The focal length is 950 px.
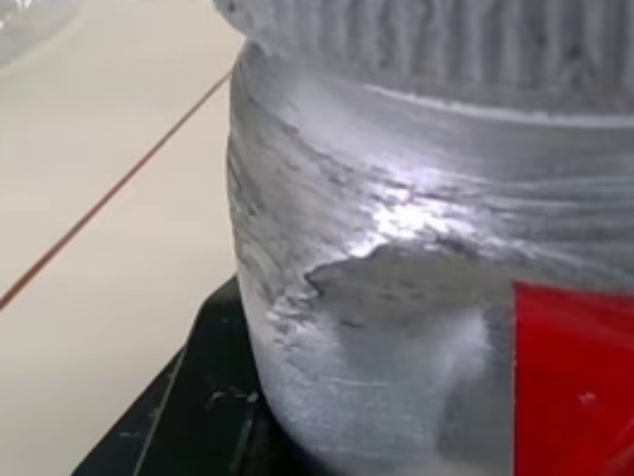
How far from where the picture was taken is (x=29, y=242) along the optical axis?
344 mm

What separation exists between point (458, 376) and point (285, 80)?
21 millimetres

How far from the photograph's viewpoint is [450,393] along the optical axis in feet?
0.19

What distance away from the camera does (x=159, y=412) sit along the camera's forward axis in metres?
0.07

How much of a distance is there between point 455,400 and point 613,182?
0.055 ft

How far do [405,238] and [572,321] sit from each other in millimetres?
11

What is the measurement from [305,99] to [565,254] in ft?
0.06

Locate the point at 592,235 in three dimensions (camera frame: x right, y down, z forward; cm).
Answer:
(1.5, 0.0, 5.1)

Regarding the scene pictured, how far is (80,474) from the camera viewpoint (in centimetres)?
6.8

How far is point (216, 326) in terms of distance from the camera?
0.08 meters

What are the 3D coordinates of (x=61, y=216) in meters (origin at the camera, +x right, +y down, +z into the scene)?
(-0.089, -0.008, 0.355)

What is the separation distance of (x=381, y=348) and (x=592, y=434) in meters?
0.01

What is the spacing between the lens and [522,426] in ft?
0.18

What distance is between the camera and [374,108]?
2.11 inches

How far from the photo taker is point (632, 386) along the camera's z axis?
5.3 cm

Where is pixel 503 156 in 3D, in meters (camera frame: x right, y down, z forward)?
(0.010, -0.004, 0.051)

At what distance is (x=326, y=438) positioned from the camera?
0.07 m
